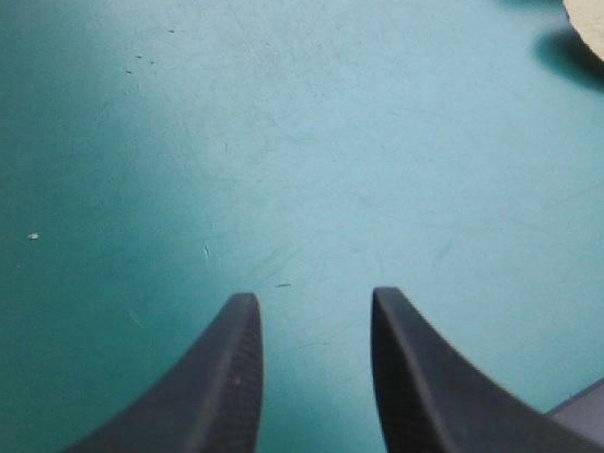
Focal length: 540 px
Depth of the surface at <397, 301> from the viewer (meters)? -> I'd estimate 0.107 m.
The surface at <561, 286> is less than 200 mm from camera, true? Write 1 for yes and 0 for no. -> 0
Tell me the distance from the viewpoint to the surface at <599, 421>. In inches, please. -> I'd say 11.7 in.
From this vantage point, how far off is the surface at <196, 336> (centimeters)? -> 30.9 cm.
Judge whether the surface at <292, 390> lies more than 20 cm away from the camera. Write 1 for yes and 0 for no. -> 1
